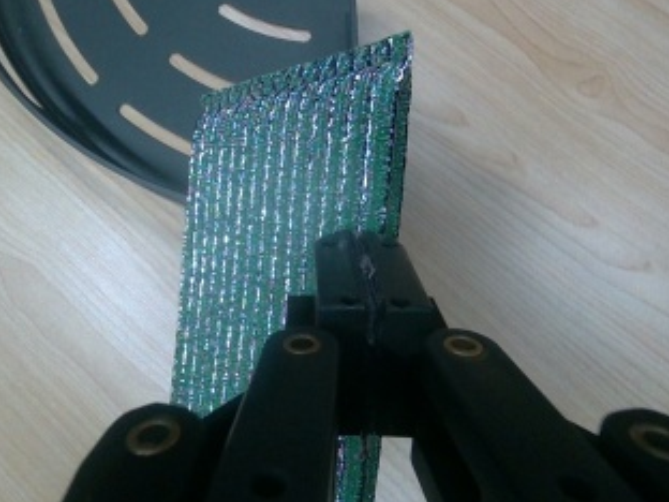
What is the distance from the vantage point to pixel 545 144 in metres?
0.251

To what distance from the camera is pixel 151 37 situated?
0.855 feet

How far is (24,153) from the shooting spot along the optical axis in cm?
25.5

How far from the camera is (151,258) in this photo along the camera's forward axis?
24.7 cm

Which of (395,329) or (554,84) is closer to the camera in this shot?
(395,329)

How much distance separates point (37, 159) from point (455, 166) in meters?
0.233

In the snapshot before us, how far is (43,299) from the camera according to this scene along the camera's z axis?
24.5 cm

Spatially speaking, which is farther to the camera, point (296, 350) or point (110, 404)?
point (110, 404)

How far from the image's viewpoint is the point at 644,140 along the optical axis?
0.251m

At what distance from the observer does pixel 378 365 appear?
8.0 cm

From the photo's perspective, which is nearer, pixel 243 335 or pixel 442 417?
pixel 442 417

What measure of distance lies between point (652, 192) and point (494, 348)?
8.94 inches

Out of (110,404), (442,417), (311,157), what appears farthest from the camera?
(110,404)

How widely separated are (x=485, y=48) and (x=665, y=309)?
16.4cm

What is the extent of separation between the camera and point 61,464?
9.28 inches

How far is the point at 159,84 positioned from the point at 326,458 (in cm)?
25.6

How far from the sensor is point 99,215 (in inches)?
9.85

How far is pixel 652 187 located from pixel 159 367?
27.3cm

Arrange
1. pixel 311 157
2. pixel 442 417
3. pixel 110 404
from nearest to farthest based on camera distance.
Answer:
1. pixel 442 417
2. pixel 311 157
3. pixel 110 404

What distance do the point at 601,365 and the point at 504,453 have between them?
221 millimetres

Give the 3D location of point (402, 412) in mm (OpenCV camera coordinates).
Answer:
(12, 28, 81)

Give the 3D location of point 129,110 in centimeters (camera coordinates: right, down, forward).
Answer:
(-11.6, -7.9, 25.6)

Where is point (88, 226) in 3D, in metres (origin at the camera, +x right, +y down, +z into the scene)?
(-0.136, -0.014, 0.250)
